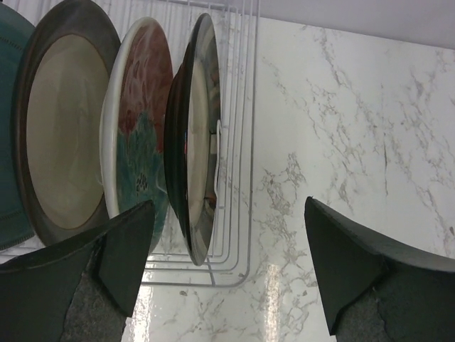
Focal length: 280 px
distance from camera to the dish rack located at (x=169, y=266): 14 inches
fingertips to the plate located at (x=70, y=53): 7 inches
the dish rack side relative to gripper (left/right): Left
